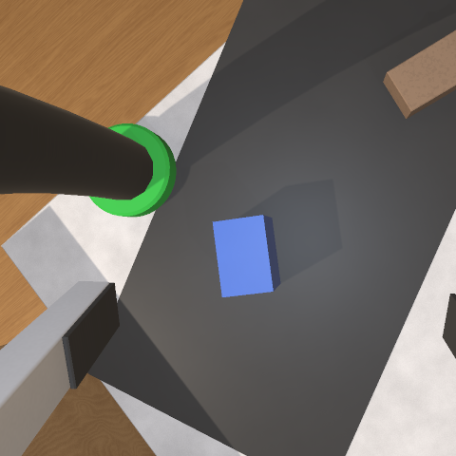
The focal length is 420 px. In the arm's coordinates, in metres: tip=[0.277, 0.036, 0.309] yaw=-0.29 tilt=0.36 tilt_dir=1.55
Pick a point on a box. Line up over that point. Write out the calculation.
Box: pixel (441, 69)
Going straight down, the gripper lands at: (311, 257)
Gap right in the picture: about 0.107 m
Gap up in the picture: about 0.166 m
Picture right, in the arm's axes = (cos(yaw), sin(yaw)) = (cos(-0.29), sin(-0.29)) = (0.958, -0.286)
Picture up, in the arm's axes = (-sin(yaw), cos(yaw)) = (0.286, 0.958)
Move = gap right * picture right + gap up * picture up = 0.107 * (0.958, -0.286) + 0.166 * (0.286, 0.958) = (0.150, 0.128) m
New position = tip + move = (0.277, 0.036) + (0.150, 0.128) = (0.427, 0.164) m
Length of the move = sqrt(0.150^2 + 0.128^2) = 0.197 m
Already lined up (within 0.02 m)? 0.197 >= 0.02, so no
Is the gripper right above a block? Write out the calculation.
Block: pixel (246, 256)
Going straight down, the gripper lands at: (311, 257)
Gap right in the picture: about -0.051 m
Gap up in the picture: about 0.003 m
Picture right, in the arm's axes = (cos(yaw), sin(yaw)) = (cos(-0.29), sin(-0.29)) = (0.958, -0.286)
Picture up, in the arm's axes = (-sin(yaw), cos(yaw)) = (0.286, 0.958)
Move = gap right * picture right + gap up * picture up = -0.051 * (0.958, -0.286) + 0.003 * (0.286, 0.958) = (-0.048, 0.017) m
New position = tip + move = (0.277, 0.036) + (-0.048, 0.017) = (0.229, 0.053) m
Length of the move = sqrt((-0.048)^2 + 0.017^2) = 0.051 m
Lined up (within 0.02 m)? 0.051 >= 0.02, so no
